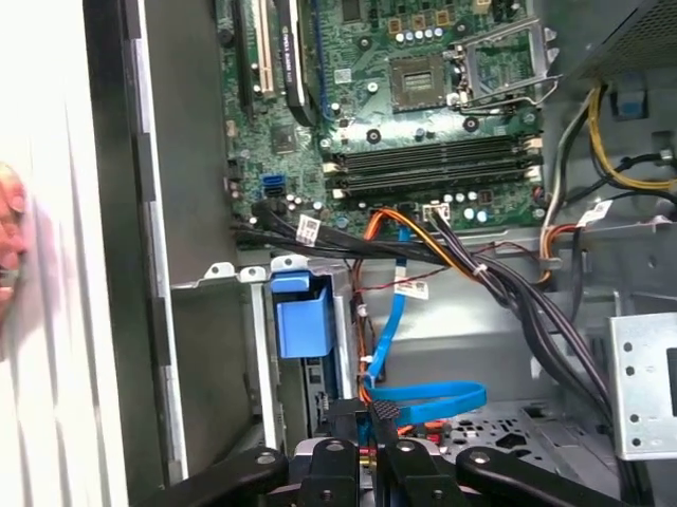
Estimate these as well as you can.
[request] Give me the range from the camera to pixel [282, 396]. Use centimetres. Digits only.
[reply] 20.3
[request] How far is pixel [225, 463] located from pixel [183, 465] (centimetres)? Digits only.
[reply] 10.7
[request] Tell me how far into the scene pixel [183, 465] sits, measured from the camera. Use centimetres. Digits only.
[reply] 19.3
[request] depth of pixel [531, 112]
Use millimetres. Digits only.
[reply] 316
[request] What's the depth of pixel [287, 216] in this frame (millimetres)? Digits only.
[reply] 336
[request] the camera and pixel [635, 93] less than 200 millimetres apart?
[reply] No
